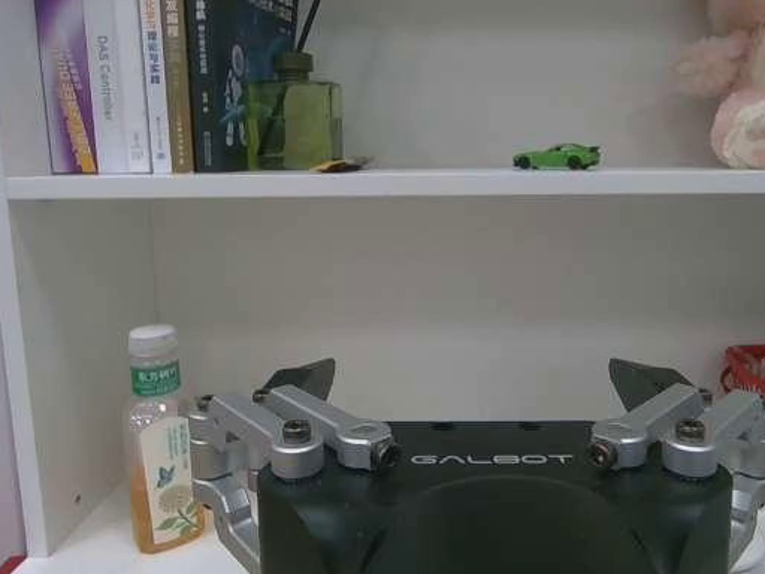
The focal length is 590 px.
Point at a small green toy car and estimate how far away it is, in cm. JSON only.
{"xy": [556, 157], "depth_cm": 54.5}
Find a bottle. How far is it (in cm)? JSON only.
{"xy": [162, 440], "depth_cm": 52.2}
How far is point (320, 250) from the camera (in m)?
0.732
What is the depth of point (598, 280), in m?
0.741
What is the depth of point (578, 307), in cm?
74.5
